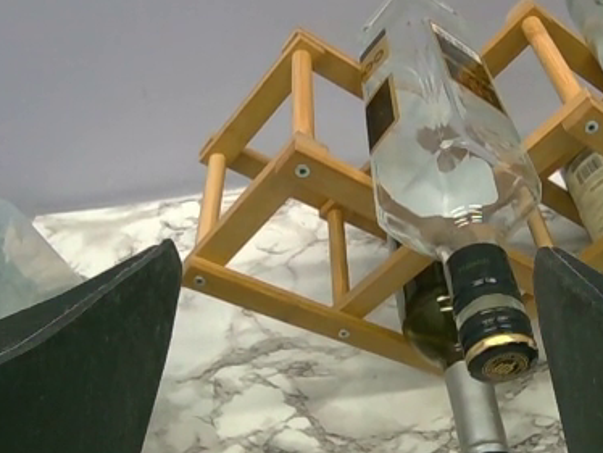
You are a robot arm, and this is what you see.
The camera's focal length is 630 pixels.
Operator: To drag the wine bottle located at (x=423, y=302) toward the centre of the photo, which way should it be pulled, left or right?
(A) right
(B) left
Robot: B
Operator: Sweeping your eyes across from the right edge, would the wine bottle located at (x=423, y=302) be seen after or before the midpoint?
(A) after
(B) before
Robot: B
